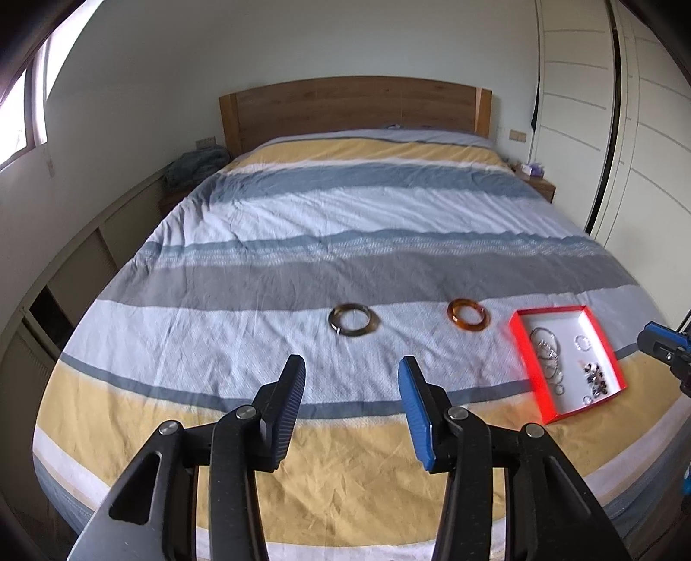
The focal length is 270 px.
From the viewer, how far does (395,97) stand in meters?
1.37

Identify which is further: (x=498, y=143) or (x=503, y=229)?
(x=498, y=143)

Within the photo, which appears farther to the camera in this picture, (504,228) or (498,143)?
(498,143)

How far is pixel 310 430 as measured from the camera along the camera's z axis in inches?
12.23

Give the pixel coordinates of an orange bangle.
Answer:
(469, 316)

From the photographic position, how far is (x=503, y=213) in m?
0.78

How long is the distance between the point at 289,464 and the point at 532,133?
2.48 metres

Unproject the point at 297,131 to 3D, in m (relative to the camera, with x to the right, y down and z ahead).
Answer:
(-0.357, -1.078, 1.507)

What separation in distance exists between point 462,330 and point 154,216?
186.1cm

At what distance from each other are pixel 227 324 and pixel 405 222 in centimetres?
51.8

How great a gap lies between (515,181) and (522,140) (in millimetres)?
1001

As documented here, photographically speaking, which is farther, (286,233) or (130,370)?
(286,233)

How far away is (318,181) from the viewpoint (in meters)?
0.99

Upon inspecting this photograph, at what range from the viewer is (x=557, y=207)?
4.811 feet

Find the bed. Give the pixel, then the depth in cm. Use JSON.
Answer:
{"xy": [302, 225], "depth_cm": 71.3}

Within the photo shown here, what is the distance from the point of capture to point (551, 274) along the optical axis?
524 millimetres

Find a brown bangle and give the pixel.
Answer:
(354, 319)

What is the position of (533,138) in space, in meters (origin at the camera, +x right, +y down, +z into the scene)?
(1.476, -1.262, 1.506)

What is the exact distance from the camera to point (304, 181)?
100.5 cm

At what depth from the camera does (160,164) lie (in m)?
1.34
